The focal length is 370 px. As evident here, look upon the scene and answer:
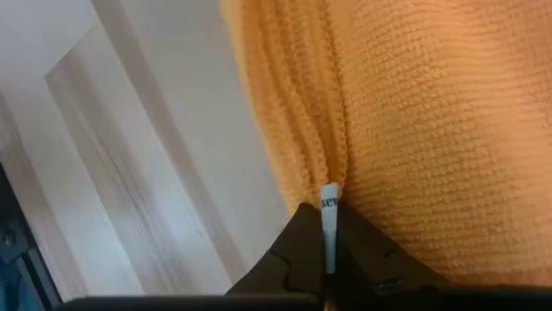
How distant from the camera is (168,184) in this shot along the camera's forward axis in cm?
13.5

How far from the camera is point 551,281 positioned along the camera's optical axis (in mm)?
84

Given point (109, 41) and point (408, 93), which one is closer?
point (408, 93)

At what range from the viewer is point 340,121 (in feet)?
0.340

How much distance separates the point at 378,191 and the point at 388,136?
15 millimetres

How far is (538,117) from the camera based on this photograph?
87 mm

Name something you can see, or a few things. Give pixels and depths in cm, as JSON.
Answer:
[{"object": "white tag", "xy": [329, 214], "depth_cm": 9.5}]

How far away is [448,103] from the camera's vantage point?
87mm

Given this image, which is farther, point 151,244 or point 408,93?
point 151,244

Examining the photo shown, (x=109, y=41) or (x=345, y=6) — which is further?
(x=109, y=41)

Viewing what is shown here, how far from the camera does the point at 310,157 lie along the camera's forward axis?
10.6 cm

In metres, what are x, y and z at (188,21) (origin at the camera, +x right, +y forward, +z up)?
(-0.029, 0.123, 0.045)

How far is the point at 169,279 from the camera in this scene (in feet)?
0.463

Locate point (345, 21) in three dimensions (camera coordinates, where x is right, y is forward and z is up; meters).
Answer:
(0.019, 0.100, 0.036)

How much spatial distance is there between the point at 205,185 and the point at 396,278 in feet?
0.262

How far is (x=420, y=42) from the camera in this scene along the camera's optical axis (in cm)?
8.9
